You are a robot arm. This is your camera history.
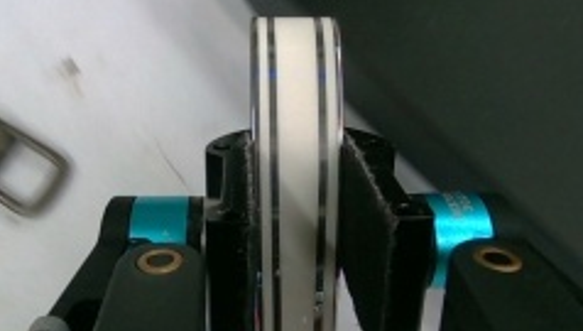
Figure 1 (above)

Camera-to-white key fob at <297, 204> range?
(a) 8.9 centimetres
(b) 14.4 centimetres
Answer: a
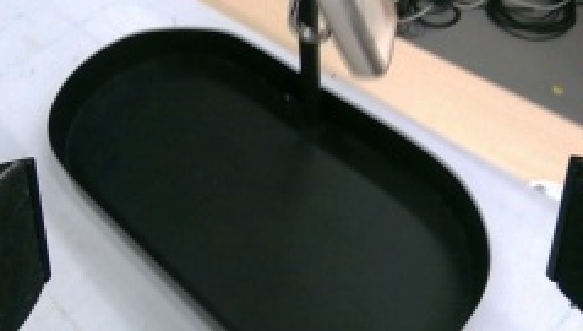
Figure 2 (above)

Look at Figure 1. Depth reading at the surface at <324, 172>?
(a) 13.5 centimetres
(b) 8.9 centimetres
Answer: b
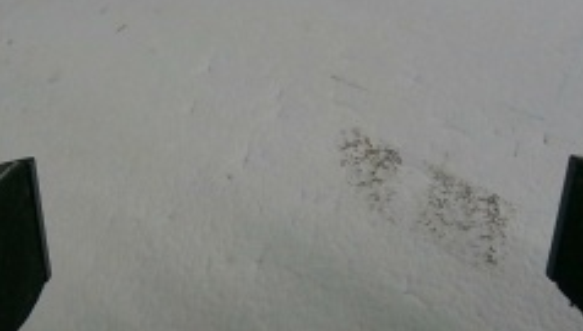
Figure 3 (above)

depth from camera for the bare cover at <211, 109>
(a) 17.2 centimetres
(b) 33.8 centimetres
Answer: a
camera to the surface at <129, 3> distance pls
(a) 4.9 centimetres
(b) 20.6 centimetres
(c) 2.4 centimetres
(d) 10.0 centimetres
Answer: b
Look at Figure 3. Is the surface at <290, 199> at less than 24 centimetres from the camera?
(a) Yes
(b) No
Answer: a
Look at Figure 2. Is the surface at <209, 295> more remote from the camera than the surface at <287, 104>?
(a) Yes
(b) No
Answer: b
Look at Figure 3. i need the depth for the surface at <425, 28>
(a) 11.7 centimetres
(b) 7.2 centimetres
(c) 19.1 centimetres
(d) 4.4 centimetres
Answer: c
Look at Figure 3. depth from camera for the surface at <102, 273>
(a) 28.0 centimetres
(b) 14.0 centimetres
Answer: b
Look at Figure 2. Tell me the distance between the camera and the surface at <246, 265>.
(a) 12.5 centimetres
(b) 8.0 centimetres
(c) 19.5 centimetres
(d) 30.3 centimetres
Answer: d
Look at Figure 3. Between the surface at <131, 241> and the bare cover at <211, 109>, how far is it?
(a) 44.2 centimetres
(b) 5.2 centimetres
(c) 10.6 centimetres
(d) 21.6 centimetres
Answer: b
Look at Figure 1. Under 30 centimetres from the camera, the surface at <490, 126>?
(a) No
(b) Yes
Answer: b
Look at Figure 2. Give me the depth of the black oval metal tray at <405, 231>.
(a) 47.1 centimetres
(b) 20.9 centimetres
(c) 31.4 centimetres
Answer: c
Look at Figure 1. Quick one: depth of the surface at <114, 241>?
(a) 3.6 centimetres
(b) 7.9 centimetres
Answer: b
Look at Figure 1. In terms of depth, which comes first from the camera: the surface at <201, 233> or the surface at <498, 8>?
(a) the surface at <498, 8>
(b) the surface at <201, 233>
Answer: b
